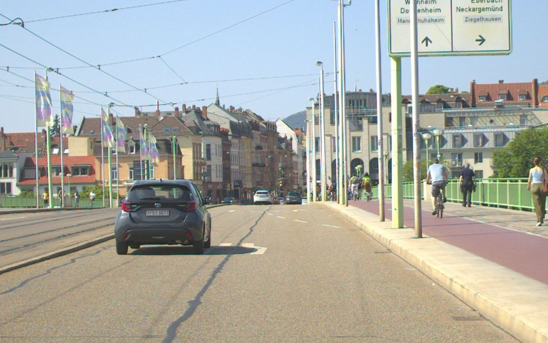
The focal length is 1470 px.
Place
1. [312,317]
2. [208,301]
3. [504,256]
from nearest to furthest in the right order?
1. [312,317]
2. [208,301]
3. [504,256]

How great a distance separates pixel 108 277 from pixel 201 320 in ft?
20.0

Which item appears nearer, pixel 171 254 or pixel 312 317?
pixel 312 317

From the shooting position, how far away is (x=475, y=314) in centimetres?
1553

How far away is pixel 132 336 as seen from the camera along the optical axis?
13.3 m

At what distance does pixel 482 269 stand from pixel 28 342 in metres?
7.62

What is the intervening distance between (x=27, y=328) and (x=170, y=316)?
5.71ft

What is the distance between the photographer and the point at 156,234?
28.6 meters

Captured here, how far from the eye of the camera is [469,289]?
18153 millimetres

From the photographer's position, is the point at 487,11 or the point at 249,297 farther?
the point at 487,11

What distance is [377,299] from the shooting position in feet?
56.1

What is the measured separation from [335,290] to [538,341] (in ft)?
19.1

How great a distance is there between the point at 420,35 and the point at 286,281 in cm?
1732

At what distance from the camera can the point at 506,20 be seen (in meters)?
36.1

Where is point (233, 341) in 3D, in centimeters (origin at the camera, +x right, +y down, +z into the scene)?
(-36, 148, 1295)

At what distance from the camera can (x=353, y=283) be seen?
19.6m

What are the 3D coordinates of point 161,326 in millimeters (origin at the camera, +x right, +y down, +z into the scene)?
(-1086, 1484, 14266)

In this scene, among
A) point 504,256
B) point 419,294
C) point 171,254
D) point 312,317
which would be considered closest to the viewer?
point 312,317

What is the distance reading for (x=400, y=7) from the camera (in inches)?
1426

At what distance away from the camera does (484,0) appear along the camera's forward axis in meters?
36.1

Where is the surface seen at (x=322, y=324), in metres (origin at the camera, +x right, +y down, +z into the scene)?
(0.47, 1.48, 14.36)

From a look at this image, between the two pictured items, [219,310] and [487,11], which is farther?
[487,11]

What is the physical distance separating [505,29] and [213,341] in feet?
80.2
